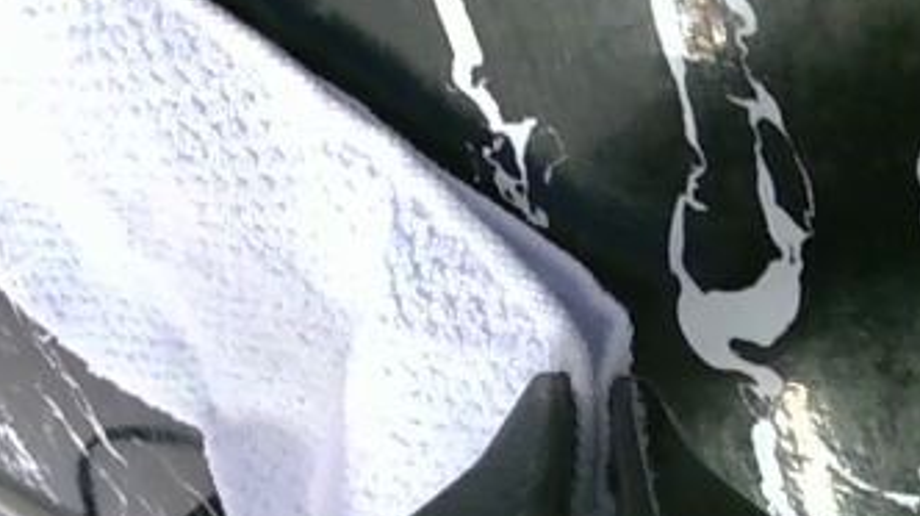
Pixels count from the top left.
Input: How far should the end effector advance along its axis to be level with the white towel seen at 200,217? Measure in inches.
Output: approx. 1.9 inches
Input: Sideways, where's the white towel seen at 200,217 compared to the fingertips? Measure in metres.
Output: left 0.070 metres
